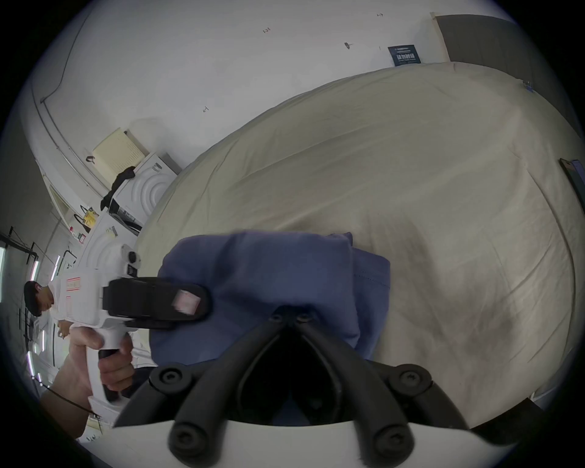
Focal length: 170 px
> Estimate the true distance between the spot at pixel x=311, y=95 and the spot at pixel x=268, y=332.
0.80 metres
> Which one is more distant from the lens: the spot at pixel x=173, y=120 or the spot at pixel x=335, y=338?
the spot at pixel x=173, y=120
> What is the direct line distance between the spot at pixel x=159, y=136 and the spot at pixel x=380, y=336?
1.79 metres
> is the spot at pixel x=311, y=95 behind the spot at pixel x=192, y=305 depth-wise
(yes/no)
yes
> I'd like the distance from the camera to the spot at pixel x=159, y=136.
1.05 metres
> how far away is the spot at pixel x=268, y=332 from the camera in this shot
0.08 metres
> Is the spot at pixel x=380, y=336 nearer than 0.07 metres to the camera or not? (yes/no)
no
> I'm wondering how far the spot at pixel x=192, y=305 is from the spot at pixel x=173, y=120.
1.50 metres
